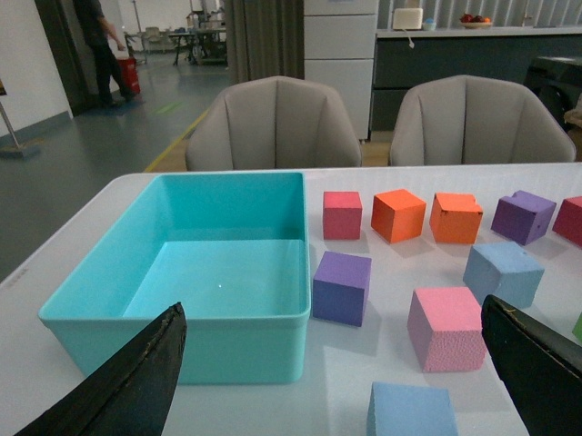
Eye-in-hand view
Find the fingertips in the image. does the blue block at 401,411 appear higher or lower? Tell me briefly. The blue block at 401,411 is lower in the image.
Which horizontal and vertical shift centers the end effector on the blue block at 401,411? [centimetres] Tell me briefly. Roughly 7.4cm to the right and 18.6cm down.
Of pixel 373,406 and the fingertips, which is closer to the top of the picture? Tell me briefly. The fingertips are nearer the top of the picture than pixel 373,406.
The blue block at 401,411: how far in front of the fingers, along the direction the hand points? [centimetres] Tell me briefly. 8.5cm or so.
